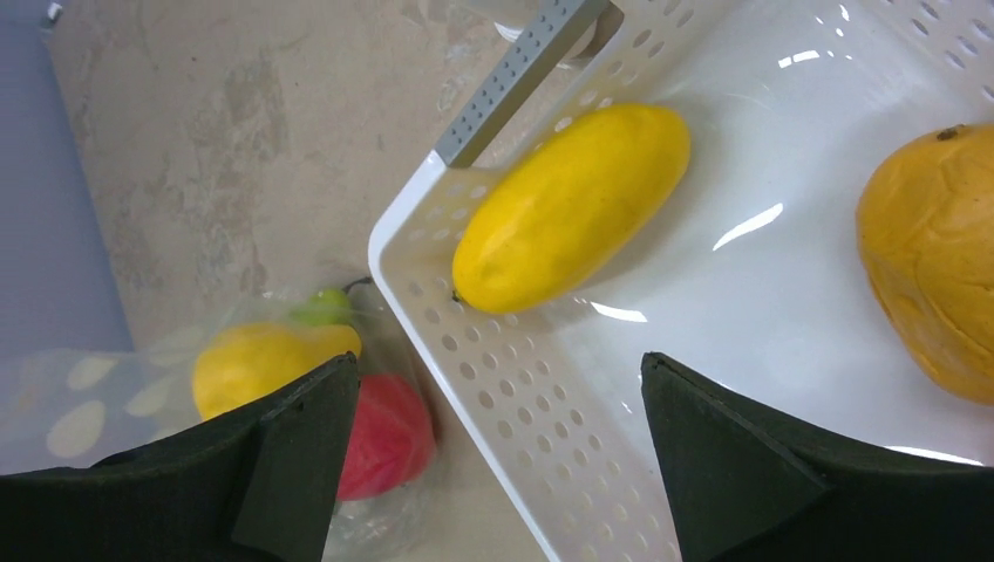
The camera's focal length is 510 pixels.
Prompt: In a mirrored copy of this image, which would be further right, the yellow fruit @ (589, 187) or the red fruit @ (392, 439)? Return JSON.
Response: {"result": "the red fruit"}

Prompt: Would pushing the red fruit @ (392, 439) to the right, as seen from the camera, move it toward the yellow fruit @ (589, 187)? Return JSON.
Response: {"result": "yes"}

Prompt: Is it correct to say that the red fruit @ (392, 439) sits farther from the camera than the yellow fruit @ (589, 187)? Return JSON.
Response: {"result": "yes"}

